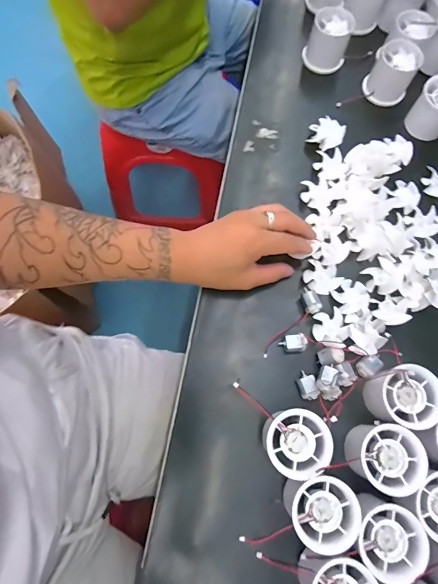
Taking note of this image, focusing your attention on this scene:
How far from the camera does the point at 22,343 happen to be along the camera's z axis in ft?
1.339

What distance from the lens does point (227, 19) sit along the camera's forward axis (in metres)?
0.754

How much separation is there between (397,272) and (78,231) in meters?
0.334

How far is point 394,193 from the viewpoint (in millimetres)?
422

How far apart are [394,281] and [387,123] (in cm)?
24.1

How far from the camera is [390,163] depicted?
1.379 feet

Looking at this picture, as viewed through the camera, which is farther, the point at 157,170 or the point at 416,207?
the point at 157,170

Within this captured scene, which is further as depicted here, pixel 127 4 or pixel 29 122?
pixel 29 122

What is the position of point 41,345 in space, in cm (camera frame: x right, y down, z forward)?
(-22.3, 6.7, 43.8)

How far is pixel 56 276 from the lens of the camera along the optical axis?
0.335 m

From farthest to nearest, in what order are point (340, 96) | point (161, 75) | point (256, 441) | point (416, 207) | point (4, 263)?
point (161, 75)
point (340, 96)
point (416, 207)
point (256, 441)
point (4, 263)

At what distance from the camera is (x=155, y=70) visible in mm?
619

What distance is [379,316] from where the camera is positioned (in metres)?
0.378

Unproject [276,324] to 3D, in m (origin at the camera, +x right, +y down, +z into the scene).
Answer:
(0.065, 0.037, 0.393)

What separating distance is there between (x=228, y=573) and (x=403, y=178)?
0.464 meters

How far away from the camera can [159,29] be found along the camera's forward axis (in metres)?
0.557

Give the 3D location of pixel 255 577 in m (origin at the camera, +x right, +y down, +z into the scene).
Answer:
(0.033, 0.259, 0.317)

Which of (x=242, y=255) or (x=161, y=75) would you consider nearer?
(x=242, y=255)

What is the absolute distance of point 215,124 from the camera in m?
0.669

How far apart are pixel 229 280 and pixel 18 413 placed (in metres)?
0.230

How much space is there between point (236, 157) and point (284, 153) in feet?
0.203

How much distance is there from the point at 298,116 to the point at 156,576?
53.7cm

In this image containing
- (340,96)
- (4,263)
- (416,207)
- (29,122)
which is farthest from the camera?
(29,122)
